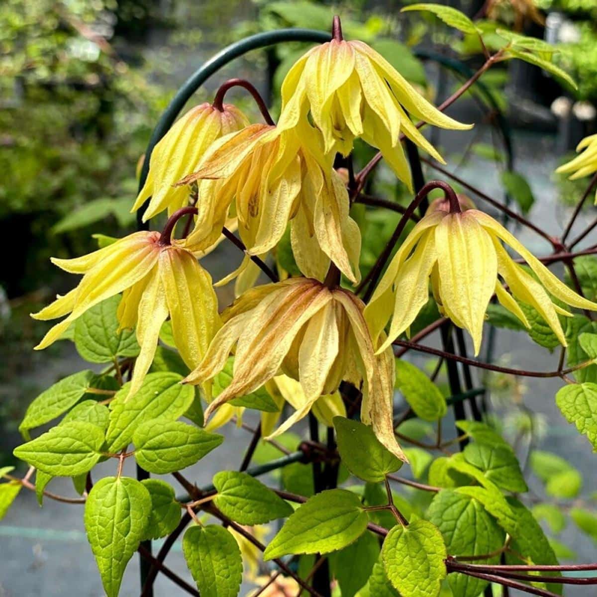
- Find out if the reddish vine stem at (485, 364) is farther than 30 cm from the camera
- yes
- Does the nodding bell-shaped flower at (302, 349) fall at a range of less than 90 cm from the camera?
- yes
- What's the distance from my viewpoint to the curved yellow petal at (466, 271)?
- about 39.2 cm
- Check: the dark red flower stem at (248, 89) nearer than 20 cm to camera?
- no
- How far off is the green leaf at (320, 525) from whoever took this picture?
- about 41.7 cm
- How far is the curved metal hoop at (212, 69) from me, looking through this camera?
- about 47.2 cm
